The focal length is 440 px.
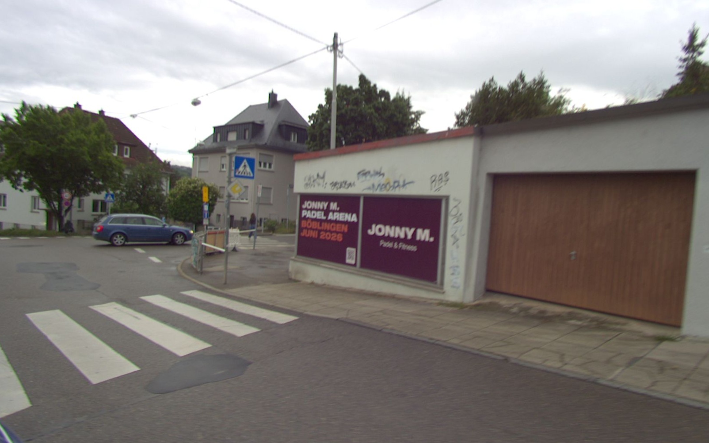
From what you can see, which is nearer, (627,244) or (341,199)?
(627,244)

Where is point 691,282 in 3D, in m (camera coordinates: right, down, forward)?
(4.77, 0.84, 6.20)

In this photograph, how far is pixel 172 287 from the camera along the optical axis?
10.4 metres

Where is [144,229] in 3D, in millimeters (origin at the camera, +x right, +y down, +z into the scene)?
(-9962, 341, 21027)

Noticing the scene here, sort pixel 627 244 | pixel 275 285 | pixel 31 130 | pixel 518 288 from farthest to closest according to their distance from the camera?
pixel 31 130 > pixel 275 285 > pixel 518 288 > pixel 627 244

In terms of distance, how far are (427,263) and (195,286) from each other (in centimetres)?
572

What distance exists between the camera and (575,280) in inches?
289

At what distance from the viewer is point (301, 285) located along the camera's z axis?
1094 centimetres

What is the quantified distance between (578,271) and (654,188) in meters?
1.67

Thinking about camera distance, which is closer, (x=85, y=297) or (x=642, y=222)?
(x=642, y=222)

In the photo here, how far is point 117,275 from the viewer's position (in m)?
12.1

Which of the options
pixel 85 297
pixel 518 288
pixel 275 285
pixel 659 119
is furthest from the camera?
pixel 275 285

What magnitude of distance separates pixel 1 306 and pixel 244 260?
955 cm

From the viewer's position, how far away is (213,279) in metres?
11.9

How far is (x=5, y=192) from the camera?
45.5 metres

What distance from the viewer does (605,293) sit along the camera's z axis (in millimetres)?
7037

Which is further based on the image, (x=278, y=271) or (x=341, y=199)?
(x=278, y=271)

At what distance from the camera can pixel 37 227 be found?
38.7m

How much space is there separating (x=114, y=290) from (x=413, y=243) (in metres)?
6.53

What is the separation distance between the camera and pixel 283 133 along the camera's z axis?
1706 inches

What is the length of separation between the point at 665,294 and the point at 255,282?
874 centimetres

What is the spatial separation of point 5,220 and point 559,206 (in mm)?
54588

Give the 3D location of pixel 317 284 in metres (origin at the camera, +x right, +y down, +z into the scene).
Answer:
(-0.94, 1.54, 11.14)
